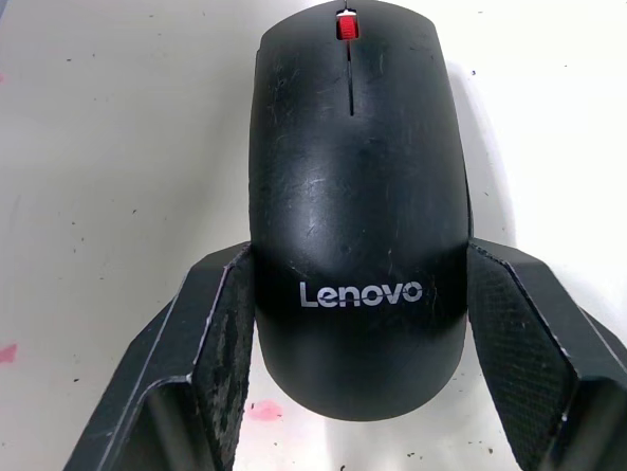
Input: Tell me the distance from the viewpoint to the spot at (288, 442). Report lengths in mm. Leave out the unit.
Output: 120
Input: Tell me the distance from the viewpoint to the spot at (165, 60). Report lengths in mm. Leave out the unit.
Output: 151
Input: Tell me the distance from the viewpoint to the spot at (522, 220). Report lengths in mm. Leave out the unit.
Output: 128
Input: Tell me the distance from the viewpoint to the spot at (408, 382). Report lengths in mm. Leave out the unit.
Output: 88
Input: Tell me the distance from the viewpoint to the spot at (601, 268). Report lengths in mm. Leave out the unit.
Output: 123
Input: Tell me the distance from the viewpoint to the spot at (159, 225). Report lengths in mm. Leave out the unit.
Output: 137
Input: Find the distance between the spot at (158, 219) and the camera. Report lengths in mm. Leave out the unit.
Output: 137
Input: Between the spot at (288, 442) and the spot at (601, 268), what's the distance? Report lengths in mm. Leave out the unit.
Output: 107
